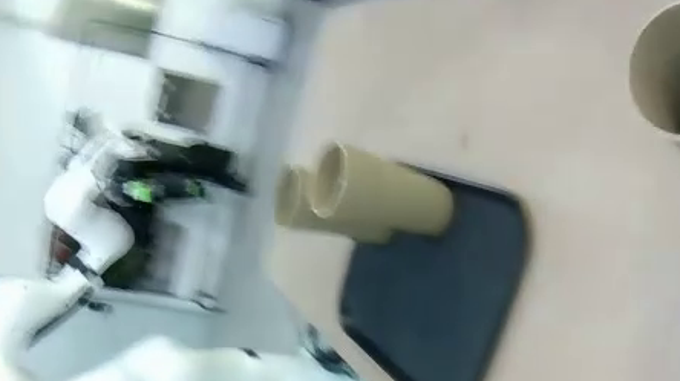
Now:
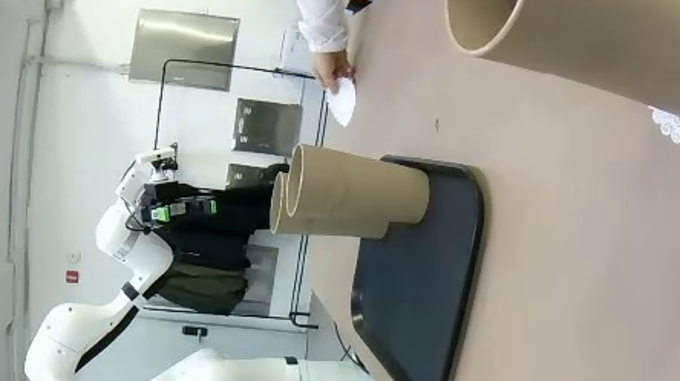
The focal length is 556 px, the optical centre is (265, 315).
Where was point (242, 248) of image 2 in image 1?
[148, 222]
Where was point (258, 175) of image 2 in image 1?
[177, 153]
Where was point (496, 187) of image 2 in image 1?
[538, 215]
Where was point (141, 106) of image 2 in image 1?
[58, 67]
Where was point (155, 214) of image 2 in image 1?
[135, 194]
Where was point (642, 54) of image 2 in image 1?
out of view
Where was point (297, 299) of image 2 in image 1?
[207, 281]
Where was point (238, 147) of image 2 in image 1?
[154, 119]
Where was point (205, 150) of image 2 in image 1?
[120, 119]
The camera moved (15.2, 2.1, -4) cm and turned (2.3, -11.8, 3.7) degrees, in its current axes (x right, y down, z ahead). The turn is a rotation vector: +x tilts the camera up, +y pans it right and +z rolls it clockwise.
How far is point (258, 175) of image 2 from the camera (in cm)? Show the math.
Match in image 1: (177, 153)
Lens distortion: too large to triangulate
Depth by eye ≈ 425.7 cm
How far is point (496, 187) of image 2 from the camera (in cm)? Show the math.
Match in image 1: (538, 215)
Lens distortion: too large to triangulate
Depth by eye ≈ 48.1 cm
